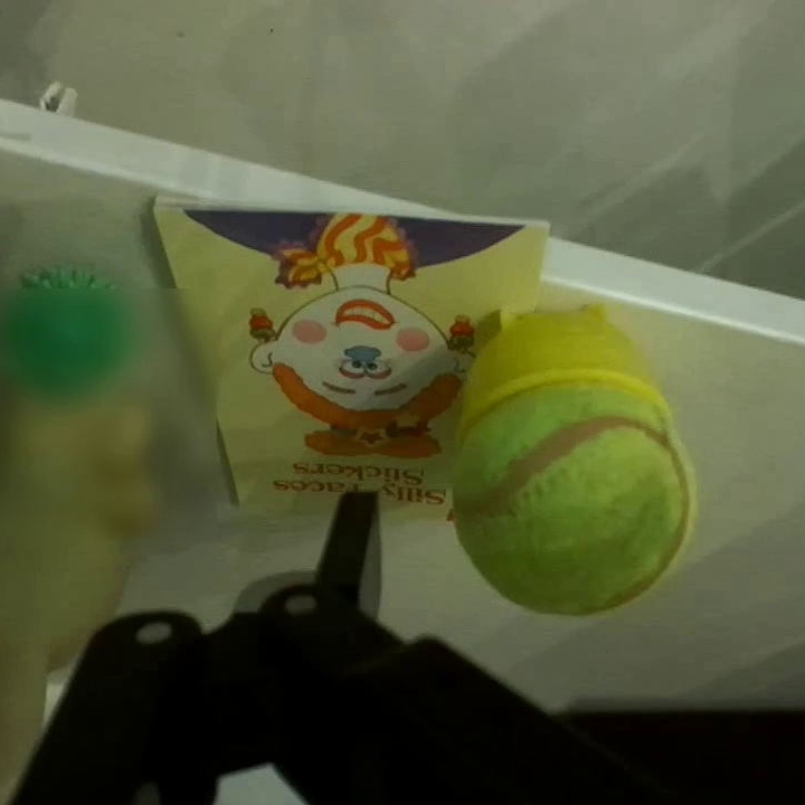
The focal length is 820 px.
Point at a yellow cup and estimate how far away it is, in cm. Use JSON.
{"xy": [564, 341], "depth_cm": 21.8}
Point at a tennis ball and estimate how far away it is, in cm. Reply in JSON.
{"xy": [574, 504], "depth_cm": 19.0}
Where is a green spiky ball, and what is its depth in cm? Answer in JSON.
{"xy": [65, 337], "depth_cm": 22.4}
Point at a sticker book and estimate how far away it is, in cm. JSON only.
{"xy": [367, 370], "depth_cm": 25.8}
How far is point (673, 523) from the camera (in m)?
0.20
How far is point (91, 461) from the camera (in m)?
0.25
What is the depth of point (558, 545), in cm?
19.2
